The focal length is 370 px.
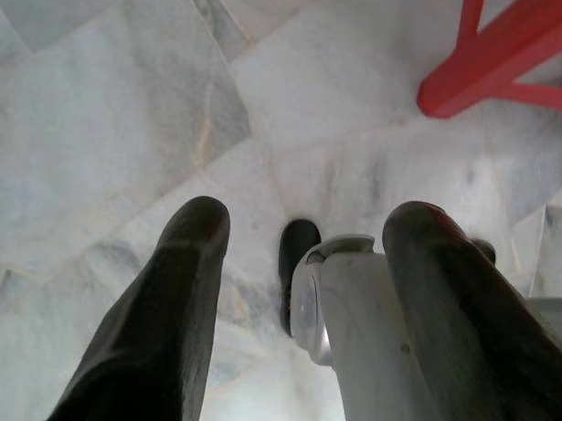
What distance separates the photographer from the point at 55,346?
640mm

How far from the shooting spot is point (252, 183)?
65.1cm

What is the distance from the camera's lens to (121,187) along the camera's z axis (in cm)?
64.7

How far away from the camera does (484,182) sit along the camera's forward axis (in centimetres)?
66.8

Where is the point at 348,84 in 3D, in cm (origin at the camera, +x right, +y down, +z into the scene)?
(11.9, -22.4, 66.1)

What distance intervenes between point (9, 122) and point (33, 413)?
50.7 centimetres

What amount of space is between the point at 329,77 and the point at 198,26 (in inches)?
9.84

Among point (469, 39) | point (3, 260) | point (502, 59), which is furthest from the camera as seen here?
point (3, 260)

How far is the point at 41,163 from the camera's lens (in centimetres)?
64.7

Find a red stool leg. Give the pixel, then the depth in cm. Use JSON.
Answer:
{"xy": [498, 58], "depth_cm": 48.2}

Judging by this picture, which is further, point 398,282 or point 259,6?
point 259,6

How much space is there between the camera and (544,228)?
2.210 feet

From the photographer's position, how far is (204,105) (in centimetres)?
65.4

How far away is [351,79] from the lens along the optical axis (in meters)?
0.662

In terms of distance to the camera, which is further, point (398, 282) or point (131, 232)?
point (131, 232)

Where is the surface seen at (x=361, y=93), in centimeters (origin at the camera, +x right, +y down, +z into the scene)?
(14.2, -20.7, 66.1)

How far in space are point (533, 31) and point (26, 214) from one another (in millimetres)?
791

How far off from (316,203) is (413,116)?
0.765 ft
